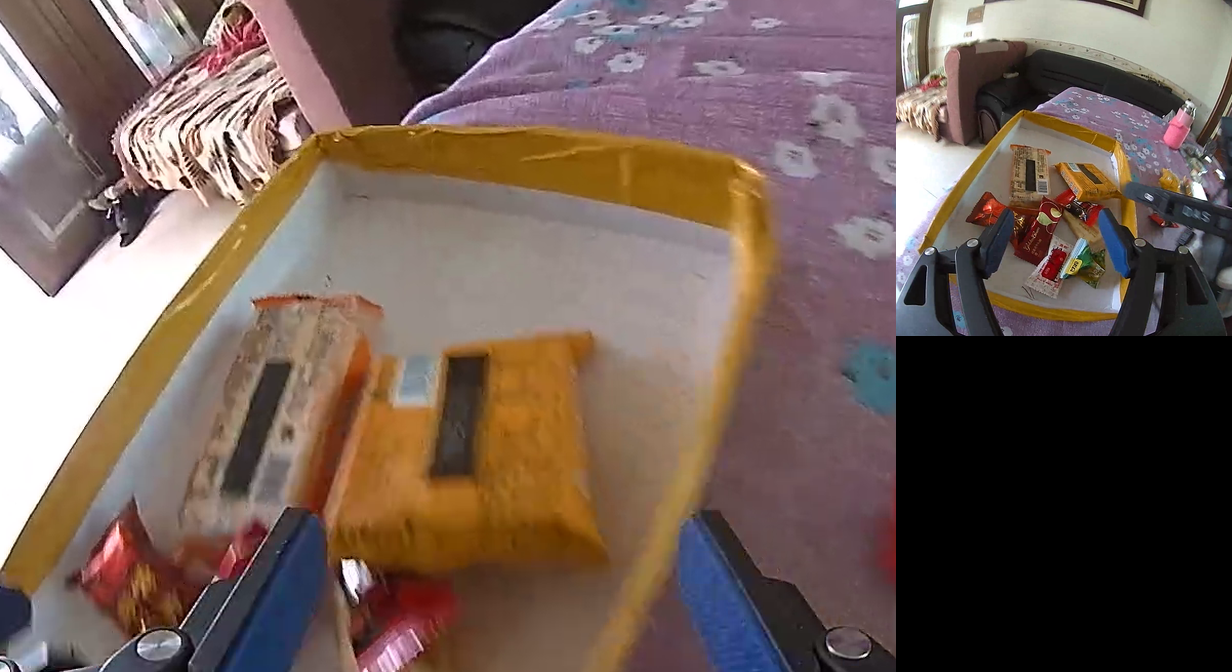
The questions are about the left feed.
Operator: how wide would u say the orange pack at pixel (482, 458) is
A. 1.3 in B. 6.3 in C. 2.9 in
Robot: C
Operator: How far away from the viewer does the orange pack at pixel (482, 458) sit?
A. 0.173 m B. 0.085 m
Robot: A
